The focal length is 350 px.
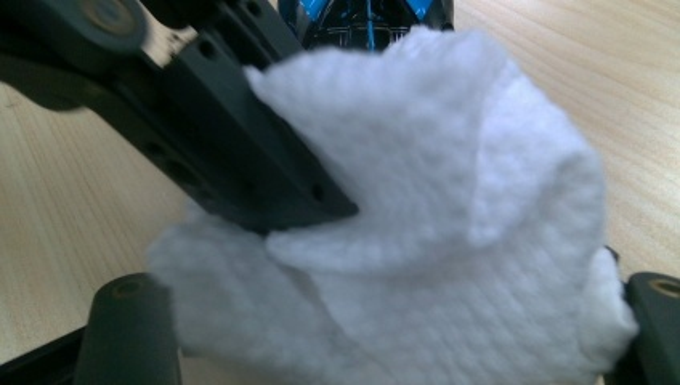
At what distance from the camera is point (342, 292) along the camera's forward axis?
62mm

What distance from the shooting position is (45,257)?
0.350ft

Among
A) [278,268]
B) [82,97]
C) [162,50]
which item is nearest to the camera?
[82,97]

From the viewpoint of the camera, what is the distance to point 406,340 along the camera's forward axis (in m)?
0.060

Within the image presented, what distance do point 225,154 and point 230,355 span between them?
0.041 m

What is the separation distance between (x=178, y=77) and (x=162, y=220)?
0.079 m

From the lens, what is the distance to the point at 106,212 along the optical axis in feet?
0.376

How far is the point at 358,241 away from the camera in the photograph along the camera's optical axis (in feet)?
0.190

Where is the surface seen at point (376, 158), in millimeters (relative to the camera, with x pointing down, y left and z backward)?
(-5, -6, -56)

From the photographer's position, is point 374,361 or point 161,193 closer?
point 374,361

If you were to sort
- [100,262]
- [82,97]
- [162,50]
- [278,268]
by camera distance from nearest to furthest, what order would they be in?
[82,97], [278,268], [100,262], [162,50]

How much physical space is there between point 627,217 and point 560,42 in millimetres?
87

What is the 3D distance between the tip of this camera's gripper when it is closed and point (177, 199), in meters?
0.063

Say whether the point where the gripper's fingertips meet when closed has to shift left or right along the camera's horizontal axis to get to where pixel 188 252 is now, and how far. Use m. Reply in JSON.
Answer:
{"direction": "left", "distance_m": 0.039}

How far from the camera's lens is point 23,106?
13.9 cm

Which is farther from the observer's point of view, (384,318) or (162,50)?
(162,50)

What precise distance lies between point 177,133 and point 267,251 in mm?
27

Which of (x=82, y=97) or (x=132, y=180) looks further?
(x=132, y=180)

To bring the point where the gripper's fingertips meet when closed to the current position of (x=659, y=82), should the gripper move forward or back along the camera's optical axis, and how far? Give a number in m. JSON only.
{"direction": "forward", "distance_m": 0.029}

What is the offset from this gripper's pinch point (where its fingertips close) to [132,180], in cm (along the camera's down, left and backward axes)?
(-1.1, 8.1, -0.8)

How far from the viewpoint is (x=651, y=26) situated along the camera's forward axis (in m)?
0.159

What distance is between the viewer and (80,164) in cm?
12.4

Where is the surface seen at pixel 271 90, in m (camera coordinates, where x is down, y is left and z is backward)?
(-0.015, 0.010, -0.052)

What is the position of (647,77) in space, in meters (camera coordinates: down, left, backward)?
(-0.047, -0.127, -0.143)

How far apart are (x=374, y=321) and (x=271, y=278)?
0.021m

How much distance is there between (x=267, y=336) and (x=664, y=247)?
0.120m

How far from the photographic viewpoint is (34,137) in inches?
5.17
